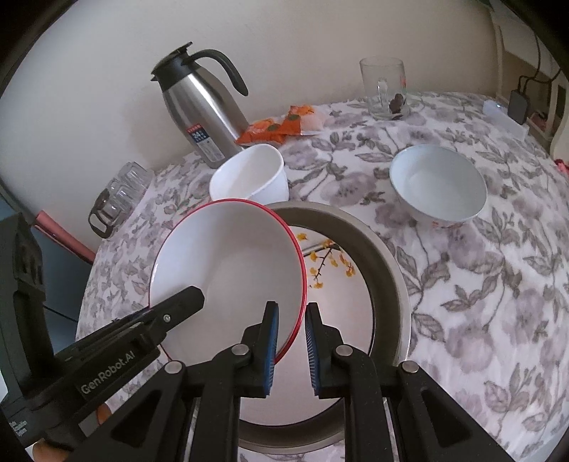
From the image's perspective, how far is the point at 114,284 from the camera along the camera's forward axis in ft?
1.310

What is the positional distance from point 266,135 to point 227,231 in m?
0.295

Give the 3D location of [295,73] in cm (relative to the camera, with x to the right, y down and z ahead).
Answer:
(1.6, -40.5, 37.9)

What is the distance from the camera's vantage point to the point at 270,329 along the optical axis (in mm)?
92

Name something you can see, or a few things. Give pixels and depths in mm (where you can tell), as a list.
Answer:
- round white bowl [437, 185]: 208 mm
- squarish white bowl [249, 176]: 331 mm
- glass mug [386, 89]
- red-rimmed white bowl [231, 270]: 173 mm
- steel thermos jug [199, 107]: 312 mm
- large grey-rimmed plate [388, 274]: 151 mm

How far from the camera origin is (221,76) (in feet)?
1.218

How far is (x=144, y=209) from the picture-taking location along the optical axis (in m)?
0.504

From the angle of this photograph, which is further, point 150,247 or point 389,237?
point 150,247

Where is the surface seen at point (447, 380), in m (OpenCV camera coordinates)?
(0.147, 0.120, 0.134)

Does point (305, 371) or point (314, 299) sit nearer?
point (305, 371)

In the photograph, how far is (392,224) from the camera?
0.232 metres

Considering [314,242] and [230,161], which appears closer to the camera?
[314,242]

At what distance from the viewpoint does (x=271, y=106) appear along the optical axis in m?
0.456

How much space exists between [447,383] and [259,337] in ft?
0.611

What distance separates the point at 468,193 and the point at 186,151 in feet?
2.241

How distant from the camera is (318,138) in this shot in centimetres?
35.1

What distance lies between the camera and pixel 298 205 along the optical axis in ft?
0.699

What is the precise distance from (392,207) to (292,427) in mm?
253
